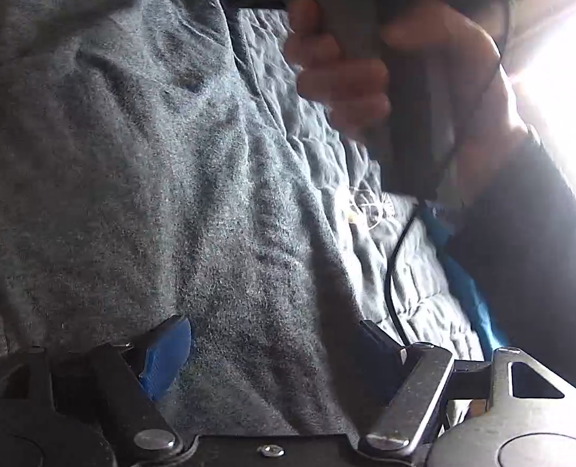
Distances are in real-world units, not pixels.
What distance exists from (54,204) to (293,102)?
0.267 meters

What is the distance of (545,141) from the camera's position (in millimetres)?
1262

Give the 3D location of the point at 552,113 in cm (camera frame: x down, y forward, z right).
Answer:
(-45.5, 123.3, 101.9)

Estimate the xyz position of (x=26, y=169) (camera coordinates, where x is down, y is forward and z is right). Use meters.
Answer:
(-0.024, 0.123, -0.096)

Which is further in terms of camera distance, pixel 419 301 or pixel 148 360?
pixel 419 301

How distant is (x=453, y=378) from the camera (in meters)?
0.089

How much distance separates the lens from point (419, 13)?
0.446 ft

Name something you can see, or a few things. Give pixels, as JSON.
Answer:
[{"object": "dark sleeve", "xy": [553, 262]}, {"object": "black cable", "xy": [387, 288]}]

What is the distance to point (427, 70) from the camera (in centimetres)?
14.9

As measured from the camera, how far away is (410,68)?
15.1 cm

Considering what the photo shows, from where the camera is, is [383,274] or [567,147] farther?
[567,147]

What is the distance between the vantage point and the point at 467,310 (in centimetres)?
48.6

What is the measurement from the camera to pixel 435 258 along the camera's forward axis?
1.548ft

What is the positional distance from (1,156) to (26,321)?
0.062 m

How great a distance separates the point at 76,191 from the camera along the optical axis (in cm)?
13.6

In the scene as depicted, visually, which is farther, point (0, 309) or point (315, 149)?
point (315, 149)

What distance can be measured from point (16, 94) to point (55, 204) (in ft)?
0.176
